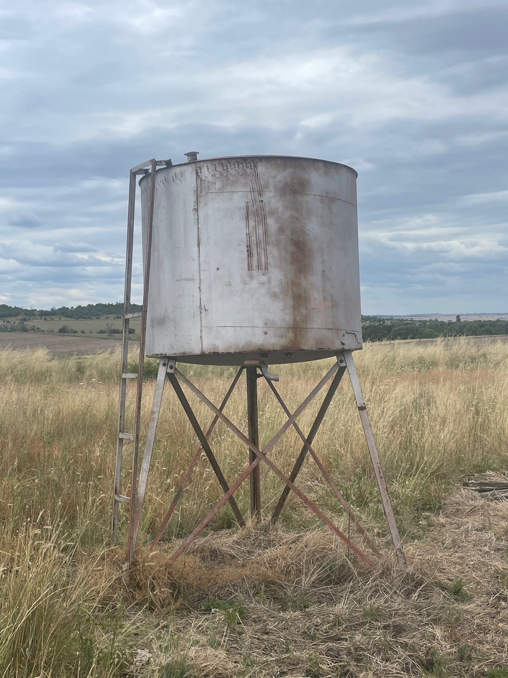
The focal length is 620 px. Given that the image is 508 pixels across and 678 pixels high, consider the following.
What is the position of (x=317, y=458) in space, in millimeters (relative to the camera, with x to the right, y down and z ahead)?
(483, 909, 4680)

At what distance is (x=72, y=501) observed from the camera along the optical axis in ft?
18.0

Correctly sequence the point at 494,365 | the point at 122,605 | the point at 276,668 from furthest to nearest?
the point at 494,365 → the point at 122,605 → the point at 276,668

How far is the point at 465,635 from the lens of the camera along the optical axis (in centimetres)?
367

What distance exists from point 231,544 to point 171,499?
3.10 ft

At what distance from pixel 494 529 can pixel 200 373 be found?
1117cm

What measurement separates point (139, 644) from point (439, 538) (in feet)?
10.0

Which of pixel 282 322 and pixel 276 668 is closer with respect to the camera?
pixel 276 668

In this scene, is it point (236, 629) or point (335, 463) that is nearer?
point (236, 629)

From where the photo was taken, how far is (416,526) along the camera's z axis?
5773mm

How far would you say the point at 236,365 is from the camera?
16.5ft

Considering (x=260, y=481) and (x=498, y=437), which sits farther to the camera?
(x=498, y=437)

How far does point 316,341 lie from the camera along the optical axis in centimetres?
438

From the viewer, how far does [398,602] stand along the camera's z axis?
403 centimetres

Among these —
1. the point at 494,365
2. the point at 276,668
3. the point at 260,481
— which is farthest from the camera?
the point at 494,365

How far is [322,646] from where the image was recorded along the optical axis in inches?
137

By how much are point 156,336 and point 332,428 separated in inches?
161

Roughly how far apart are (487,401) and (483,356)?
8794mm

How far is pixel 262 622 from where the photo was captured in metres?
3.80

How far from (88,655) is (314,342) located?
2.41 metres

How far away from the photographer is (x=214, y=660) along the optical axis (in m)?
3.20

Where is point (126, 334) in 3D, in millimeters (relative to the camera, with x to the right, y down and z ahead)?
(-1029, -34, 4988)

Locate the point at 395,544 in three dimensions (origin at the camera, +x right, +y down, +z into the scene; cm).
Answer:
(103, 149, 450)
